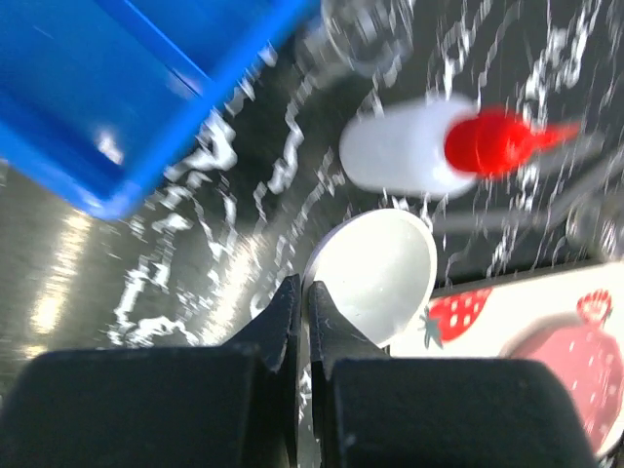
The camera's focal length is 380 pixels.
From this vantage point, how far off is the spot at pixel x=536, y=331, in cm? 41.0cm
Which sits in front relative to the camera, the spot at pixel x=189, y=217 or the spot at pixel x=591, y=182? The spot at pixel x=189, y=217
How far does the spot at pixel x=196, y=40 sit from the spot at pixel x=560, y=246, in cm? 40.6cm
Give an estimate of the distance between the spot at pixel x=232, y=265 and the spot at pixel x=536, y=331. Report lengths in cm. 33.7cm
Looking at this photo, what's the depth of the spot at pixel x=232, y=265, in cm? 29.0cm
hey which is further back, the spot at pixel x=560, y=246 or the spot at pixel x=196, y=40 The spot at pixel x=560, y=246
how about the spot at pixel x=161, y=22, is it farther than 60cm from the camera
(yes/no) No
